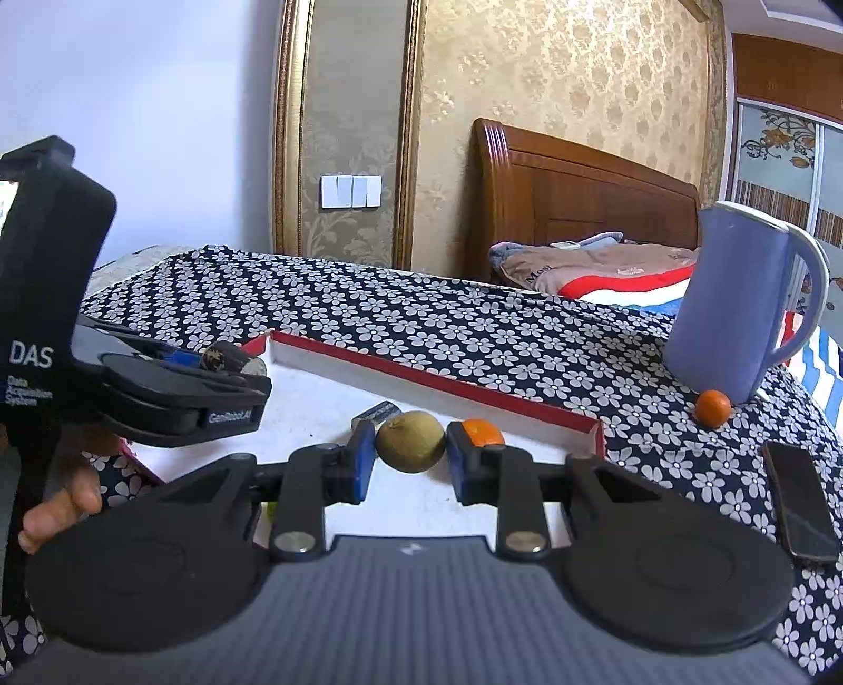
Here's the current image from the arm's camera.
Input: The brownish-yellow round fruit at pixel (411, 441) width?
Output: 2.5 centimeters
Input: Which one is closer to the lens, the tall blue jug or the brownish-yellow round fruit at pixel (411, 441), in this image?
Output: The brownish-yellow round fruit
